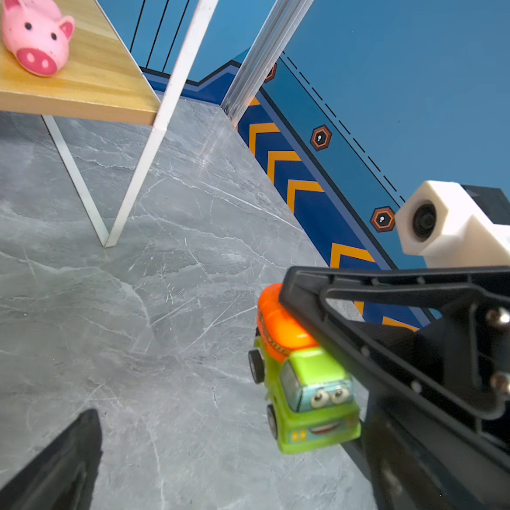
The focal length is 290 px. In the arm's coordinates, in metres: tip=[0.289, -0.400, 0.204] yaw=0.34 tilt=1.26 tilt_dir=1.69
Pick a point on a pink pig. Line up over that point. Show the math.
Pink pig: at (38, 31)
Spot straight below the gripper: (90, 487)
Offset right in the picture ≈ -0.119 m
Offset up in the picture ≈ 0.156 m
Picture right, in the arm's axes = (cos(yaw), sin(yaw)) = (cos(0.34), sin(0.34)) = (0.943, 0.333)
Picture up, in the arm's axes = (-sin(yaw), cos(yaw)) = (-0.333, 0.943)
Move = offset right * picture right + offset up * picture up = -0.119 * (0.943, 0.333) + 0.156 * (-0.333, 0.943) = (-0.164, 0.107) m
Target = tip + move = (0.289, -0.400) + (-0.164, 0.107) = (0.125, -0.293) m
Length of the move = sqrt((-0.164)^2 + 0.107^2) = 0.196 m
Lined up to begin with (within 0.02 m)? 0.196 >= 0.02, so no
